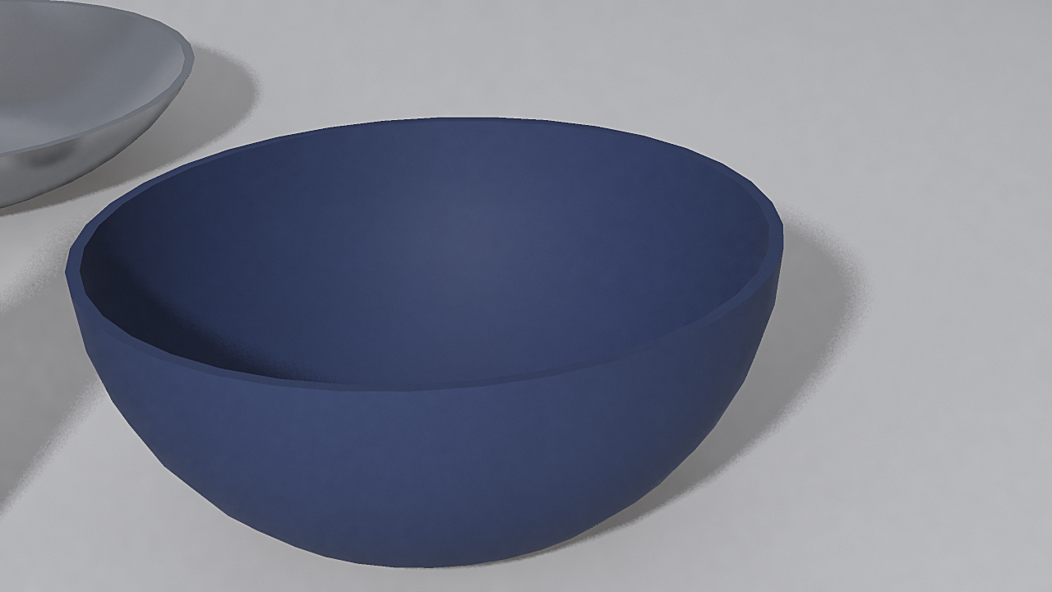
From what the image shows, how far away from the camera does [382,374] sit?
58.5 centimetres

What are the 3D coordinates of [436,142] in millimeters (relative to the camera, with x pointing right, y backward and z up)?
(-21, -593, 37)

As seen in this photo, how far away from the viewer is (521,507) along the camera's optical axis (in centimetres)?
48.0

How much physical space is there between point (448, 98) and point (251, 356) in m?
0.239

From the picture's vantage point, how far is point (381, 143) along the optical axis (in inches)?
23.31

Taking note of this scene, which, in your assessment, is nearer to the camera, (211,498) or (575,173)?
(211,498)

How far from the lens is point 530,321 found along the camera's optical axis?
58.8cm

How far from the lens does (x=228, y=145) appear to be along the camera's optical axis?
76.3 cm

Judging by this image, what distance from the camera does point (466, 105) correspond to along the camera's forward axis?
78.9cm

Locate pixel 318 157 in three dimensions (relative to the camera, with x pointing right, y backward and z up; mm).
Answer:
(-49, -588, 33)

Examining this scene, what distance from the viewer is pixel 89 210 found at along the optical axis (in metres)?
0.716

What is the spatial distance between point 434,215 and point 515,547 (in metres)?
0.122

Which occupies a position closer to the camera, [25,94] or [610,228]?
[610,228]

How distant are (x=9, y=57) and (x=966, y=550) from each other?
40.2 centimetres

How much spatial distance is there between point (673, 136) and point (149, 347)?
307 millimetres

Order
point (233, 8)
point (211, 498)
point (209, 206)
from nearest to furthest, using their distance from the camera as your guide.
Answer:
1. point (211, 498)
2. point (209, 206)
3. point (233, 8)

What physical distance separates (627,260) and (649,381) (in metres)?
0.109

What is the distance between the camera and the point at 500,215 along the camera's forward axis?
1.950 ft

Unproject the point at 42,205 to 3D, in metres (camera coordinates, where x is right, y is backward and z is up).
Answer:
(-0.140, -0.722, 0.026)

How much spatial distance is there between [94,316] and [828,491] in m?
0.165

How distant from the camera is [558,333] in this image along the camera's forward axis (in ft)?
1.918

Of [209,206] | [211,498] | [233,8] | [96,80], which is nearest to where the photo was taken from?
[211,498]
